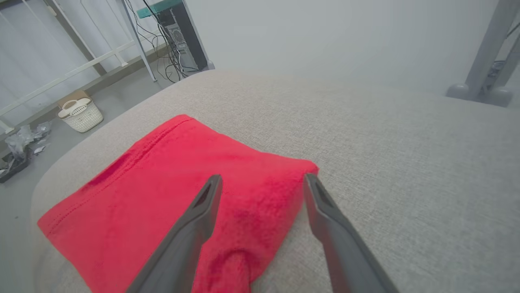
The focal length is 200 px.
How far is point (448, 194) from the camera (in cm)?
14.5
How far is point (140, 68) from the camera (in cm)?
168.1
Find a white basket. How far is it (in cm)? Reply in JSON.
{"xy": [80, 114], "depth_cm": 109.1}
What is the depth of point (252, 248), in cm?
12.5
